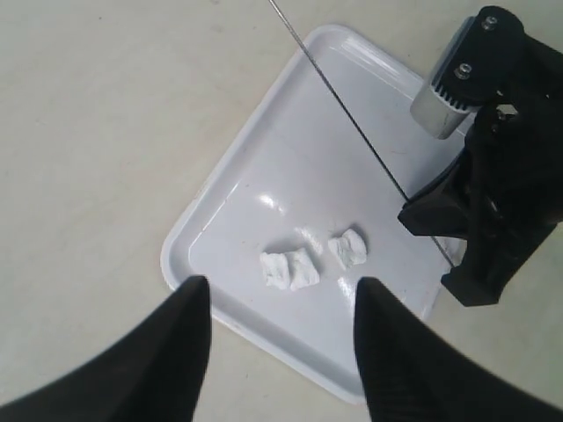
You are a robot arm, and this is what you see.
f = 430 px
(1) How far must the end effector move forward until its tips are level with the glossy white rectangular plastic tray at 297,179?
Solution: That'd be 224 millimeters.
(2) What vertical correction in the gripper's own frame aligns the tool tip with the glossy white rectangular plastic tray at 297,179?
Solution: Go 40 millimeters down.
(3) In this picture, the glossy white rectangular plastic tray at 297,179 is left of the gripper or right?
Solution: Confirmed: right.
